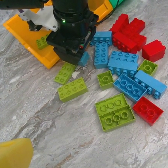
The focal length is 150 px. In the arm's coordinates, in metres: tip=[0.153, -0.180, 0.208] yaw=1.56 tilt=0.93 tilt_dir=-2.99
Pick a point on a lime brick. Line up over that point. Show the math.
Lime brick: pixel (41, 41)
Where the gripper would land: (129, 158)
Offset right in the picture ≈ -0.232 m
Offset up in the picture ≈ 0.312 m
Picture right, in the arm's axes = (cos(yaw), sin(yaw)) = (cos(1.56), sin(1.56)) = (0.011, 1.000)
Picture up, in the arm's axes = (-sin(yaw), cos(yaw)) = (-1.000, 0.011)
Move = offset right · picture right + offset up · picture up = -0.232 · (0.011, 1.000) + 0.312 · (-1.000, 0.011) = (-0.315, -0.229) m
Target = tip + move = (0.153, -0.180) + (-0.315, -0.229) = (-0.162, -0.409) m
Length of the move = √((-0.315)² + (-0.229)²) = 0.389 m
Lined up before the move (within 0.02 m)? 0.389 ≥ 0.02, so no
